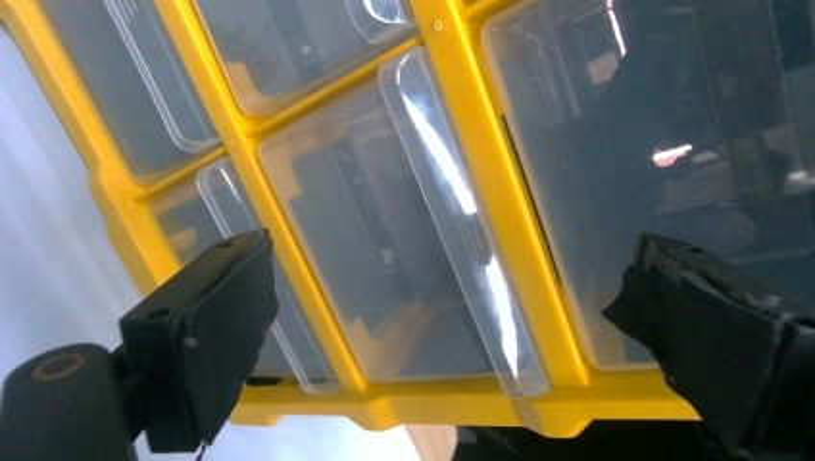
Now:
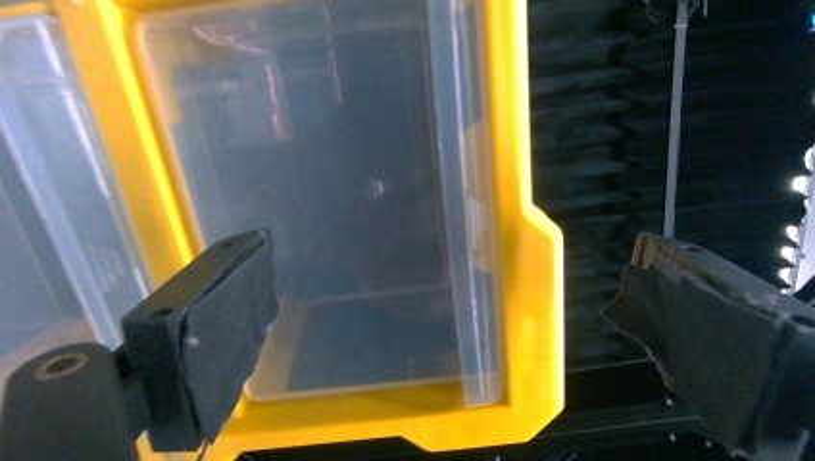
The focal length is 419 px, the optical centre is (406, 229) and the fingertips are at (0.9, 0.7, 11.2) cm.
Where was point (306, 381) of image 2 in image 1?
[638, 353]
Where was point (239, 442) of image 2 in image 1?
[589, 409]
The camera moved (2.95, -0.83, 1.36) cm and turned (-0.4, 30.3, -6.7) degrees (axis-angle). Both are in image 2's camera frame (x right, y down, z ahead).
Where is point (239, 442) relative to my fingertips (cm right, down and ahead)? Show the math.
Same point in image 1: (589, 409)
Lens distortion: small
With the camera's turn undone = (589, 409) rotated by (0.4, -30.3, 6.7) degrees = (337, 400)
Disparity in x = 337 - 239 = 98 px
Pixels from centre = 337 - 406 = -69 px
Depth = (focal length * move right - pixels from centre * move ahead) / disparity = (419 * 2.95 - (-69) * 1.36) / 98 = (1236.05 - (-93.84)) / 98 = 1329.89 / 98 = 13.6 cm
Right of the camera = (x - centre x) * depth / focal length = (239 - 406) * 13.6 / 419 = -5.4 cm
Down from the camera = (y - centre y) * depth / focal length = (442 - 229) * 13.6 / 419 = 6.9 cm
From the fingertips = (right, down, depth) - fingertips = (-5.4, 6.9, 13.6) - (0.9, 0.7, 11.2) = (-6.3, 6.2, 2.4) cm
Between the fingers? no
